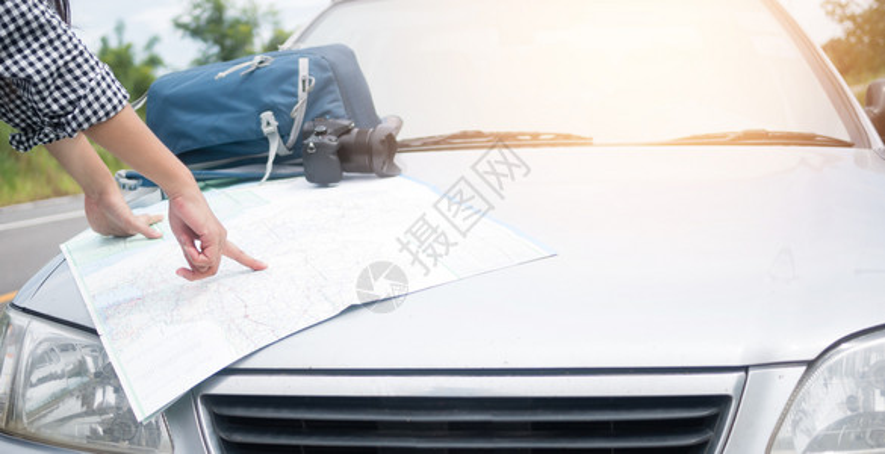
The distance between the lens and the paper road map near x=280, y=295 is 2.0 meters.
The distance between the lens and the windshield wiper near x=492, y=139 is 2.5 meters.
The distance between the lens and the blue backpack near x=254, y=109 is 2.6 meters.
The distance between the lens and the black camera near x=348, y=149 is 2.5 meters.
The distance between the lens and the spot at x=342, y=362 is 1.8 meters.
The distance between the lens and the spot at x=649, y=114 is 2.6 meters.
